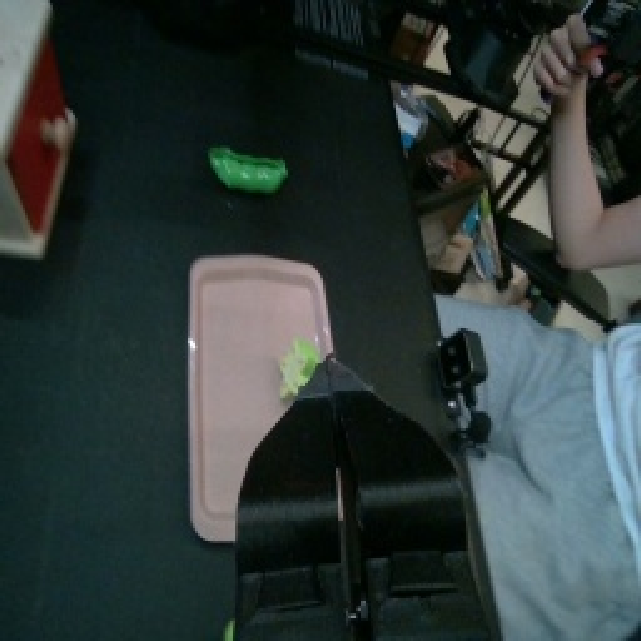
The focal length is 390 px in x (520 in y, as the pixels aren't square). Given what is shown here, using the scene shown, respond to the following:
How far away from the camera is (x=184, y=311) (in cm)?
38.4

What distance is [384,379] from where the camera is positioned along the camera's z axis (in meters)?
0.419

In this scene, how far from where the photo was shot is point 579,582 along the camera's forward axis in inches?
18.26

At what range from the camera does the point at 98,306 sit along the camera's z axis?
361 millimetres

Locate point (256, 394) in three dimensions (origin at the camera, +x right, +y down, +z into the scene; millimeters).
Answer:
(-62, 50, 372)

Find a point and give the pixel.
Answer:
[334,371]

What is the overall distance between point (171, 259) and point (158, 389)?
106mm

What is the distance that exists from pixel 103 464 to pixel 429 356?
33.1 centimetres

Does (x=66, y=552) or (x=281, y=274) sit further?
(x=281, y=274)

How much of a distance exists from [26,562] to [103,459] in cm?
6.9

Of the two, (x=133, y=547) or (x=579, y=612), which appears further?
(x=579, y=612)

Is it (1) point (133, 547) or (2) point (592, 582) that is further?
(2) point (592, 582)

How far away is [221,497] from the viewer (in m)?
0.330

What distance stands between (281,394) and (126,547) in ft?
0.516

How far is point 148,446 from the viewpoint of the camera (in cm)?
33.1

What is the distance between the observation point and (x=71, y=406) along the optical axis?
32.5 centimetres

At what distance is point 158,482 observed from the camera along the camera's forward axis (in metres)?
0.324

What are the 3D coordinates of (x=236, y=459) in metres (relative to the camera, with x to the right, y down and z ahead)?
(-0.075, 0.090, 0.345)
